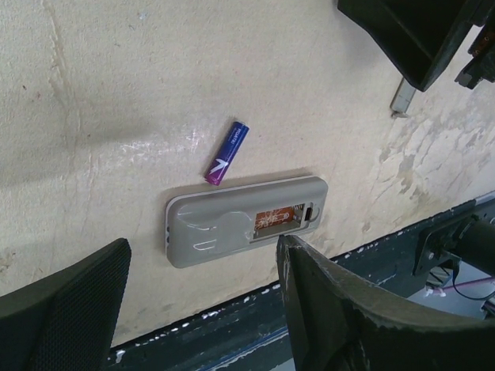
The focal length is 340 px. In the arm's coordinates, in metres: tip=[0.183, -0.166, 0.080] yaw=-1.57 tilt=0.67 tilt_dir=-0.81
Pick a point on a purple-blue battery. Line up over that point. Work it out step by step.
Purple-blue battery: at (229, 149)
Going straight down, the gripper lands at: (152, 182)
Error right in the picture ≈ 0.049 m
Error up in the picture ≈ 0.017 m
Picture right, in the arm's axes = (cos(yaw), sin(yaw)) = (cos(-1.57), sin(-1.57)) = (0.001, -1.000)
Picture up, in the arm's axes = (-sin(yaw), cos(yaw)) = (1.000, 0.001)
Move = error right · picture right + error up · picture up = 0.049 · (0.001, -1.000) + 0.017 · (1.000, 0.001) = (0.017, -0.049) m
New position = tip + move = (0.183, -0.166) + (0.017, -0.049) = (0.200, -0.215) m
Length of the move = √(0.017² + (-0.049)²) = 0.052 m
Lined up already (within 0.02 m)? 0.052 ≥ 0.02, so no
